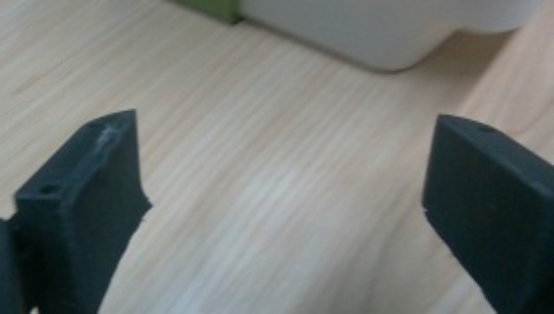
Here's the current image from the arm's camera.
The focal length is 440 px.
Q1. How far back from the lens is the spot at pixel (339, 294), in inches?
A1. 5.5 in

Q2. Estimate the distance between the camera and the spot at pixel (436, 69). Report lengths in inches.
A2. 7.3 in

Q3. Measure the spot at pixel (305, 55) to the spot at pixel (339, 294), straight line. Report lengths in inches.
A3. 4.5 in

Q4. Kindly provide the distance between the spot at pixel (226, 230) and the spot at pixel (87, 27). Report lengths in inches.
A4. 7.2 in

